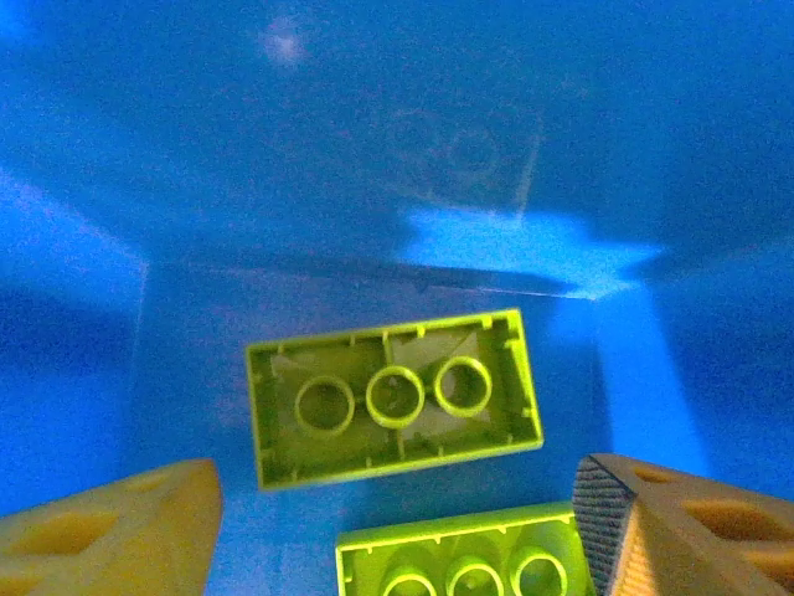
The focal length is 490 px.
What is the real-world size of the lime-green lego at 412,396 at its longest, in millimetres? approx. 67 mm
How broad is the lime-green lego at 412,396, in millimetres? approx. 34 mm
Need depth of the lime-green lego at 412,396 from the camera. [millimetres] approx. 116 mm
